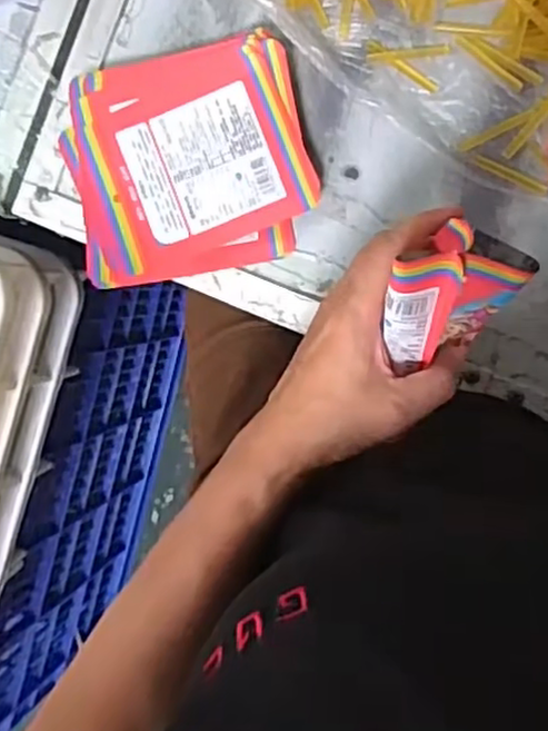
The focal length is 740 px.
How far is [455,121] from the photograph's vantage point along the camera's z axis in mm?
467

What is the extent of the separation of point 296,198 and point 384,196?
2.44 inches

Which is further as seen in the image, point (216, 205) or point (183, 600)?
point (216, 205)

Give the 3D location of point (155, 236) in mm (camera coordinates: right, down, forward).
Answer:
(-78, -88, 502)

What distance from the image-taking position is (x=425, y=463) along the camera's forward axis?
39.6cm

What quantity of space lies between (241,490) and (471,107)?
282 mm

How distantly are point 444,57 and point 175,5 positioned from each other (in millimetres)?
193

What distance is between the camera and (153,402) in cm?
116.1

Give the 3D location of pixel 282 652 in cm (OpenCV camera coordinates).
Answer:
(0.5, 10.0, 28.0)

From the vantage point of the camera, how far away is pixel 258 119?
0.48 meters

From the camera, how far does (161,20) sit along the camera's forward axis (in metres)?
0.51

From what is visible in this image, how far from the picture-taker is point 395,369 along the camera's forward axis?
39.6cm

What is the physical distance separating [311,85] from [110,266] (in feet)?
0.60

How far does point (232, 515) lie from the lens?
40.4 cm

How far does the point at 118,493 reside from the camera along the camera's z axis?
1.14 metres

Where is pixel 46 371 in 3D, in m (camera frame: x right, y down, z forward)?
(-0.209, 0.001, 0.727)

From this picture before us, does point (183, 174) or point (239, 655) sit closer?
point (239, 655)

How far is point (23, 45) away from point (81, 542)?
0.70 meters

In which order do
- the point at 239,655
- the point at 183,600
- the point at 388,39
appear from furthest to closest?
the point at 388,39 > the point at 183,600 > the point at 239,655

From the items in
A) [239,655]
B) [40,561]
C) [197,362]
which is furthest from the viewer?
[40,561]

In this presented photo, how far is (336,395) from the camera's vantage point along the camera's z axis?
1.253ft

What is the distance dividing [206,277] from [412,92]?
0.629 feet

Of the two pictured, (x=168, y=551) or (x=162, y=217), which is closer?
(x=168, y=551)
